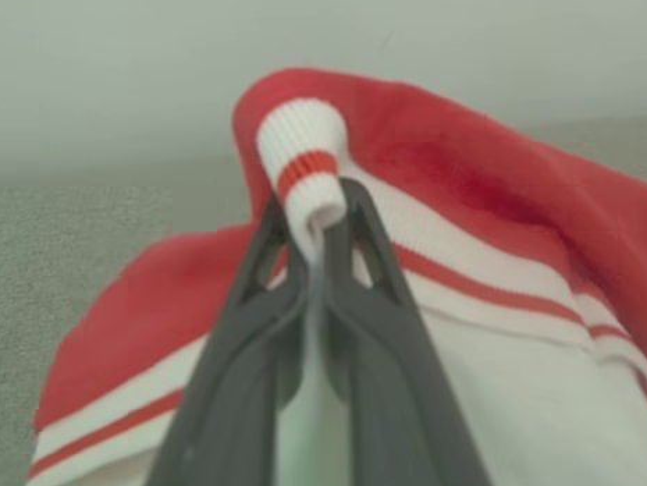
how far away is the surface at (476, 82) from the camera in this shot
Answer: 543 millimeters
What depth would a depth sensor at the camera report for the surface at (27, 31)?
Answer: 436 millimeters
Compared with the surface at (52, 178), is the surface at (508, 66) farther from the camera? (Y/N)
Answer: Y
